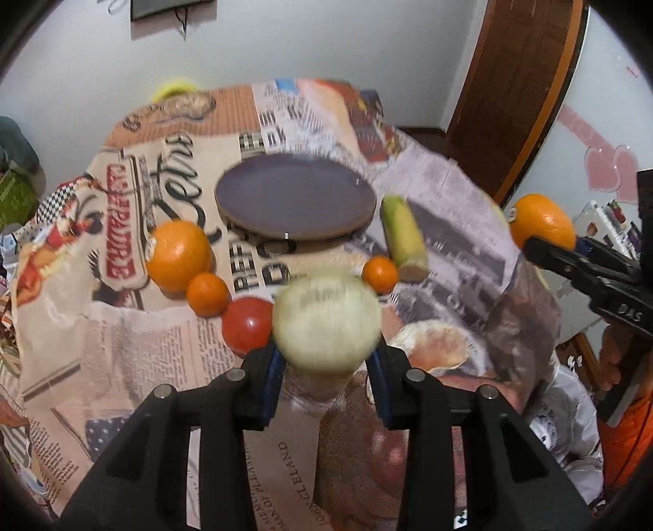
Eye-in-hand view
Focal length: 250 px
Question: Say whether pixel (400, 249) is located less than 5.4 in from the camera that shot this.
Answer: nope

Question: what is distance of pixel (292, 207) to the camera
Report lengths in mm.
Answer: Roughly 280 mm from the viewpoint.

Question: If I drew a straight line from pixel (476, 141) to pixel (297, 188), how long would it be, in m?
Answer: 2.040 m or so.

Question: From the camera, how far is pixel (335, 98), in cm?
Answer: The depth is 47.3 cm.

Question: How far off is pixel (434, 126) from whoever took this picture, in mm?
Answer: 1872 mm, roughly.

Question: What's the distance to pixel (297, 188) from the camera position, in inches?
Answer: 12.1 in.

